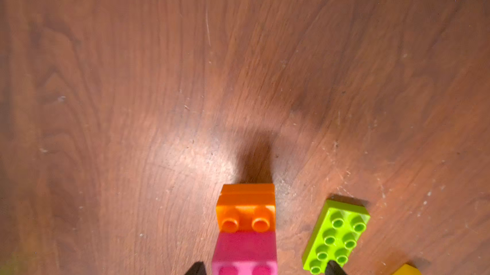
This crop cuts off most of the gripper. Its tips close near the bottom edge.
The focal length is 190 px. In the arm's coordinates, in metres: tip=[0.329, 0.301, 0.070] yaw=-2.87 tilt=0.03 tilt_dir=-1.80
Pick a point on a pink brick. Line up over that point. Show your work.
Pink brick: pixel (244, 271)
Spot straight below the gripper: (268, 273)
Offset right in the image: about -0.011 m
Offset up in the image: about 0.002 m
Image right, in the arm's axes = (cos(yaw), sin(yaw)) = (cos(-2.87), sin(-2.87)) = (-0.963, -0.268)
Image up, in the arm's axes = (-sin(yaw), cos(yaw)) = (0.268, -0.963)
Move = offset right * image right + offset up * image up = -0.011 * (-0.963, -0.268) + 0.002 * (0.268, -0.963) = (0.011, 0.001) m
Goal = tip + move = (0.329, 0.301) + (0.011, 0.001) = (0.340, 0.302) m
Length of the move = sqrt(0.011^2 + 0.001^2) = 0.011 m
Already lined up (within 0.02 m)? 0.011 < 0.02, so yes
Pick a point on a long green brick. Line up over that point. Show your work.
Long green brick: pixel (337, 236)
Spot straight below the gripper: (268, 273)
Offset right in the image: about 0.053 m
Offset up in the image: about -0.022 m, ignoring height (the point only appears above the landing spot because of the viewpoint)
Image right, in the arm's axes = (cos(yaw), sin(yaw)) = (cos(-2.87), sin(-2.87)) = (-0.963, -0.268)
Image up, in the arm's axes = (-sin(yaw), cos(yaw)) = (0.268, -0.963)
Move = offset right * image right + offset up * image up = 0.053 * (-0.963, -0.268) + (-0.022) * (0.268, -0.963) = (-0.057, 0.007) m
Goal = tip + move = (0.329, 0.301) + (-0.057, 0.007) = (0.272, 0.308) m
Length of the move = sqrt((-0.057)^2 + 0.007^2) = 0.057 m
Already lined up (within 0.02 m)? 0.057 >= 0.02, so no
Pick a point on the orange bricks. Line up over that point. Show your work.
Orange bricks: pixel (245, 208)
Spot straight below the gripper: (268, 273)
Offset right in the image: about -0.012 m
Offset up in the image: about 0.023 m
Image right, in the arm's axes = (cos(yaw), sin(yaw)) = (cos(-2.87), sin(-2.87)) = (-0.963, -0.268)
Image up, in the arm's axes = (-sin(yaw), cos(yaw)) = (0.268, -0.963)
Move = offset right * image right + offset up * image up = -0.012 * (-0.963, -0.268) + 0.023 * (0.268, -0.963) = (0.018, -0.019) m
Goal = tip + move = (0.329, 0.301) + (0.018, -0.019) = (0.347, 0.282) m
Length of the move = sqrt(0.018^2 + (-0.019)^2) = 0.026 m
Already lined up (within 0.02 m)? 0.026 >= 0.02, so no
